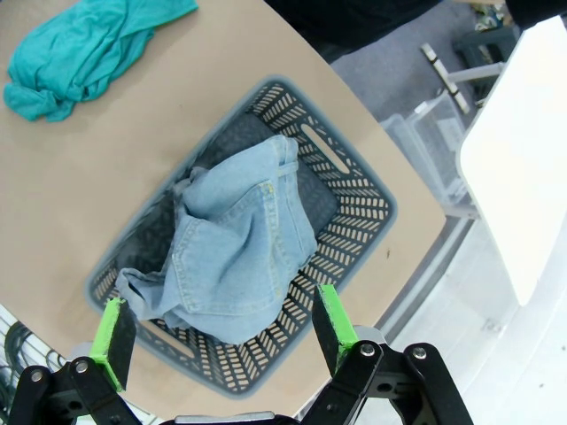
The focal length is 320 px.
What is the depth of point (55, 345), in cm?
35.9
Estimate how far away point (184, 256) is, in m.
0.301
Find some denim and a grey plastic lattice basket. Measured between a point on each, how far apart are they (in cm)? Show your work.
Denim: at (244, 238), depth ≈ 30.7 cm
Grey plastic lattice basket: at (349, 207), depth ≈ 44.3 cm
Gap across the image ≈ 13.4 cm
Depth gap = 44.3 − 30.7 = 13.6 cm
Total distance = √(gap across the image² + depth gap²) = √(13.4² + 13.6²) = 19.1 cm
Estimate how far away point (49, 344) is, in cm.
35.5
